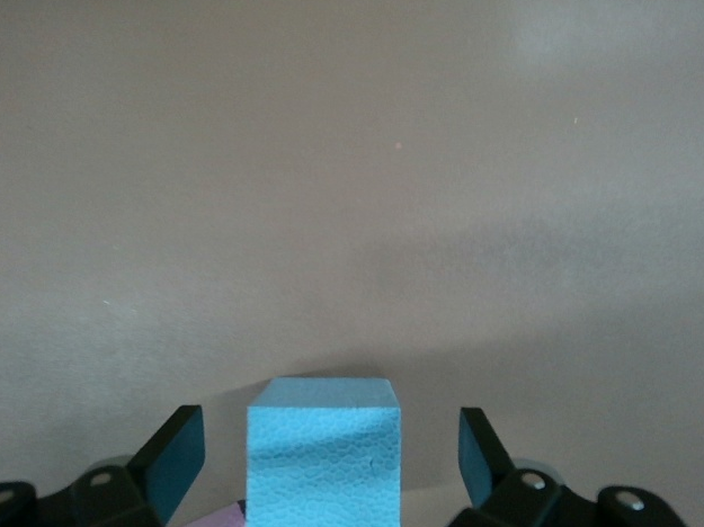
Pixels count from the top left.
Operator: Does the light blue block at x=322, y=452 lie beyond 0.08 meters of the camera? Yes or no?
Robot: yes
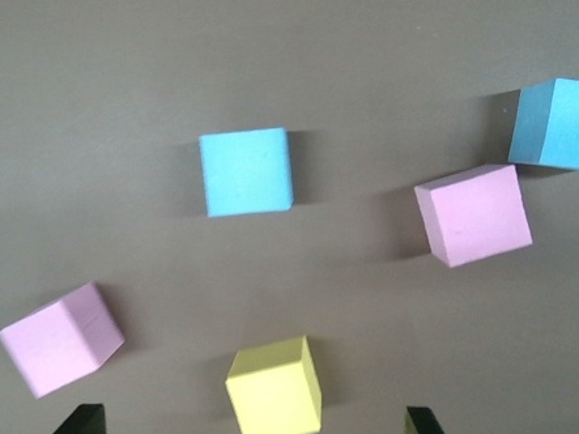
Operator: Does pixel x=288, y=273 lie beyond 0.28 meters of the camera? Yes or no?
Robot: yes
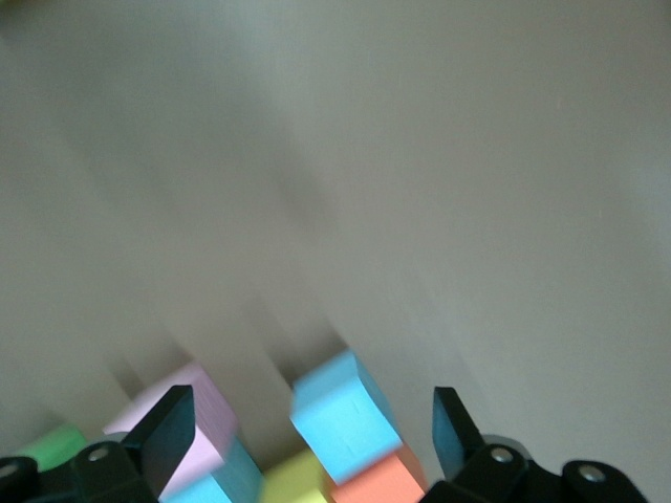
Operator: Does the light blue block at x=344, y=415 lie beyond 0.2 meters of the camera? Yes or no?
Robot: yes
